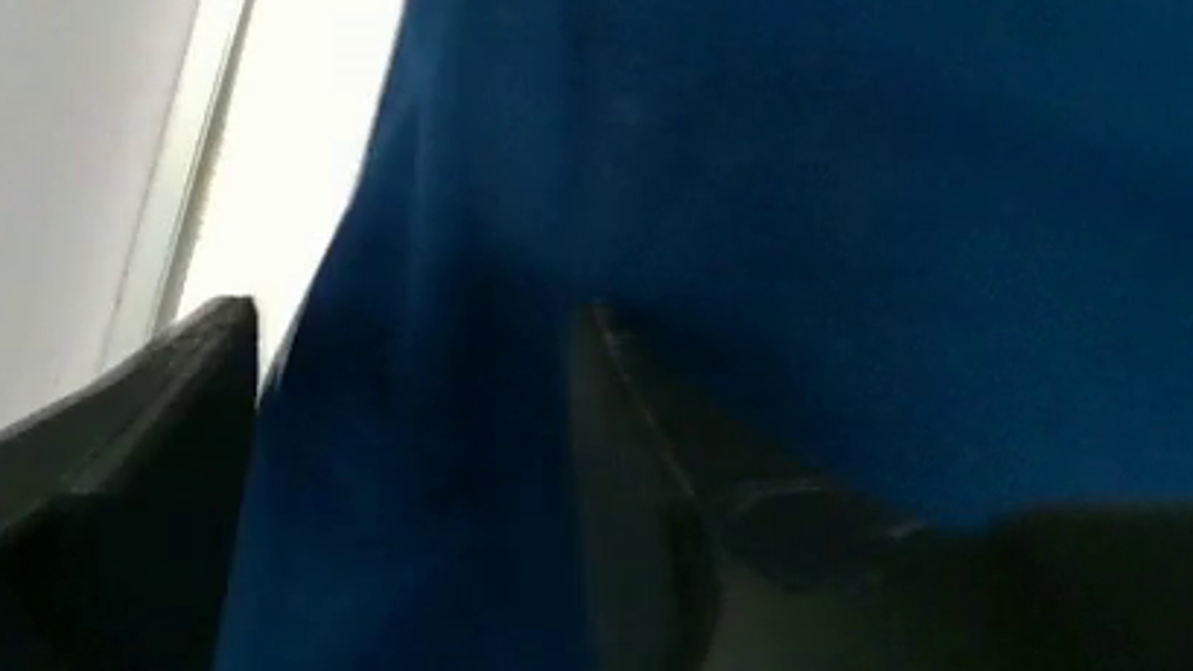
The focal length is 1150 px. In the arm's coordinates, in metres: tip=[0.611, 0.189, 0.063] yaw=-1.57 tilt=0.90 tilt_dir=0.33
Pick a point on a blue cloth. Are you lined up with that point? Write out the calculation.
Blue cloth: pixel (911, 33)
Going straight down, the gripper lands at: (411, 325)
Gap right in the image: about 0.060 m
Gap up in the image: about 0.038 m
Image right, in the arm's axes = (cos(yaw), sin(yaw)) = (cos(-1.57), sin(-1.57)) = (0.001, -1.000)
Image up, in the arm's axes = (-sin(yaw), cos(yaw)) = (1.000, 0.001)
Move = gap right * image right + gap up * image up = 0.060 * (0.001, -1.000) + 0.038 * (1.000, 0.001) = (0.038, -0.060) m
Goal = tip + move = (0.611, 0.189) + (0.038, -0.060) = (0.649, 0.129) m
Length of the move = sqrt(0.038^2 + (-0.060)^2) = 0.071 m
Lined up (within 0.02 m)? 0.071 >= 0.02, so no
